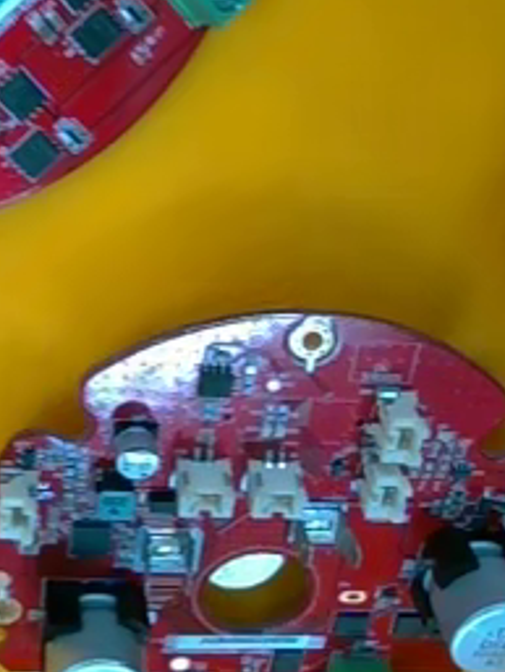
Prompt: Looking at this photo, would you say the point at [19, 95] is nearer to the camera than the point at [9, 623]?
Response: yes

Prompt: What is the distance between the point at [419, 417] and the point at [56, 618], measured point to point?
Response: Between the point at [419, 417] and the point at [56, 618], the distance is 0.064 m.

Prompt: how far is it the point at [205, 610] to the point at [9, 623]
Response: The Euclidean distance from the point at [205, 610] to the point at [9, 623] measures 0.033 m.

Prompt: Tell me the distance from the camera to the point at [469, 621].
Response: The camera sees the point at [469, 621] at a depth of 0.163 m.

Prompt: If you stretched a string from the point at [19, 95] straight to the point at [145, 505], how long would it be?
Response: The estimated distance from the point at [145, 505] to the point at [19, 95] is 0.065 m.

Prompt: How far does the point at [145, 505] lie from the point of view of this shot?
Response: Judging by eye, the point at [145, 505] is 0.160 m from the camera.

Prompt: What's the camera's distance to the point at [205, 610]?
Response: The distance between the lens and the point at [205, 610] is 0.175 m.

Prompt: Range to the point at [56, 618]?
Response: The distance from the camera to the point at [56, 618] is 0.158 m.

